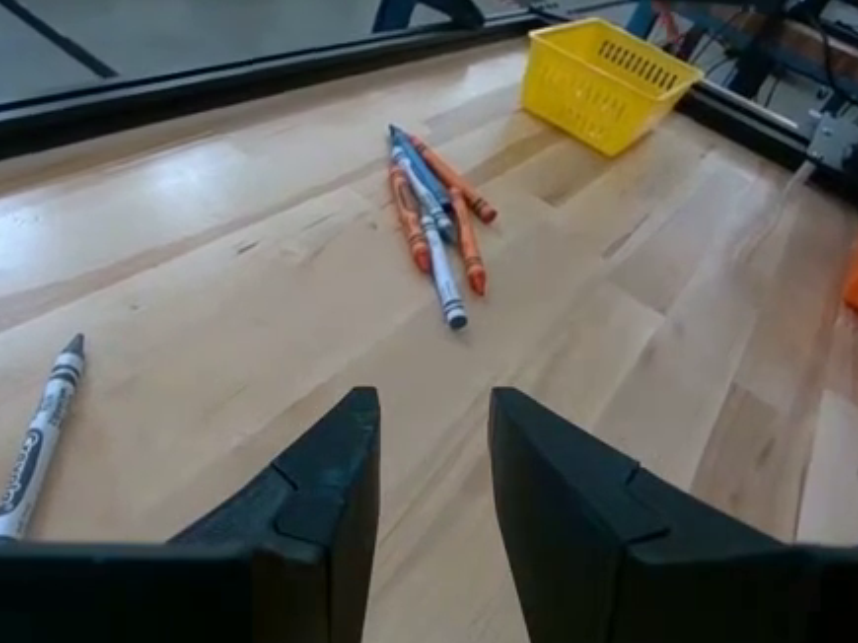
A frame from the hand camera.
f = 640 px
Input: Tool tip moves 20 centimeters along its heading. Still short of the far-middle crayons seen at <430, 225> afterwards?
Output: yes
